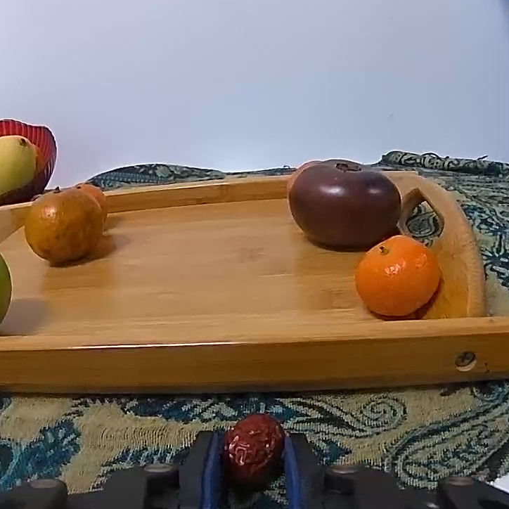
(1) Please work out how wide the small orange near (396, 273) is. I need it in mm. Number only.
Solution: 36
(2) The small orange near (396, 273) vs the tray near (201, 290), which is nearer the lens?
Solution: small orange
